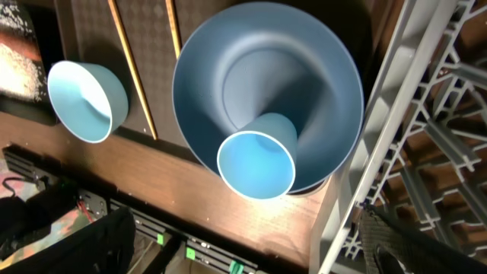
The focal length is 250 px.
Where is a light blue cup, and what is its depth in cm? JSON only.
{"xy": [87, 91], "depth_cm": 38.9}
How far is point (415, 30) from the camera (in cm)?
17.1
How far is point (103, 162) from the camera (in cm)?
45.8
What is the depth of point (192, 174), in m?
0.386
